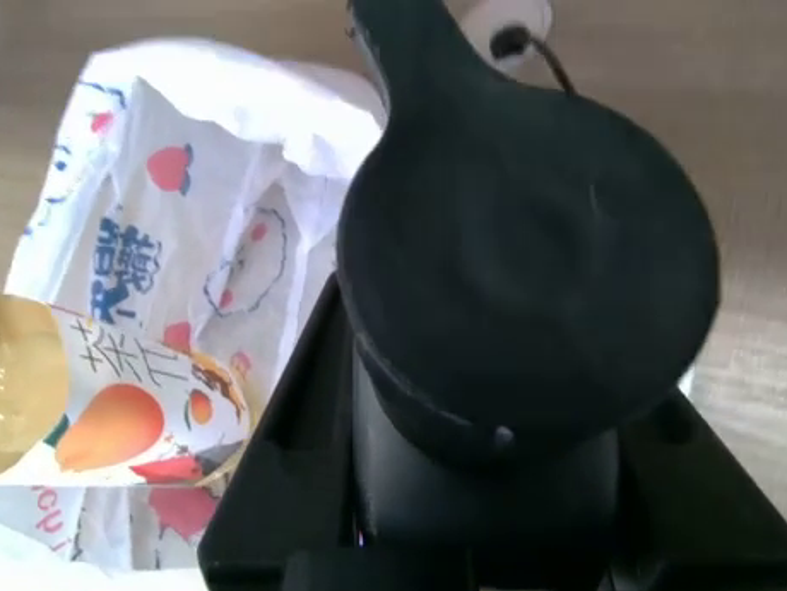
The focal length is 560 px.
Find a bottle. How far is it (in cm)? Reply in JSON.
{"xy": [21, 396], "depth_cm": 19.0}
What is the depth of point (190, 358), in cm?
28.3
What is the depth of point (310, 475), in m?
0.078
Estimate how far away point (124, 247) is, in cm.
32.1
